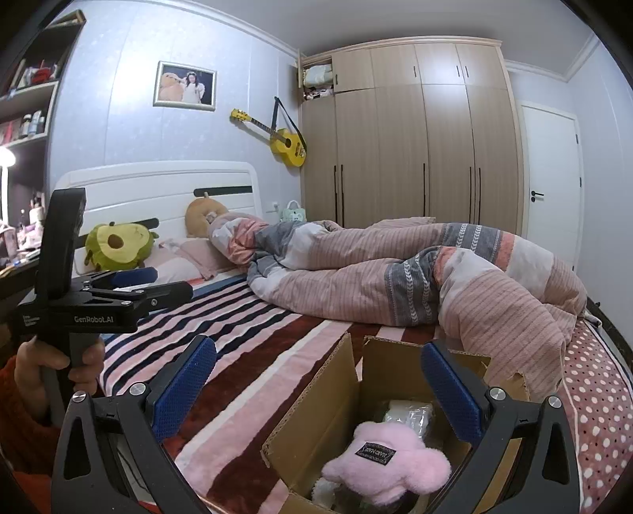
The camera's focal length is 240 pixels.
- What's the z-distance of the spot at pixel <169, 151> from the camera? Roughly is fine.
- 1.18 m
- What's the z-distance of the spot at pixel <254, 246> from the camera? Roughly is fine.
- 0.96 m
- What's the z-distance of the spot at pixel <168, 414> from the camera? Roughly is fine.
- 0.06 m
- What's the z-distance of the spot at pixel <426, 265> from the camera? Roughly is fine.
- 0.53 m
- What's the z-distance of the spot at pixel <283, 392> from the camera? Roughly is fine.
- 0.38 m
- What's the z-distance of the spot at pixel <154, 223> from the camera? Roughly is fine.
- 1.09 m
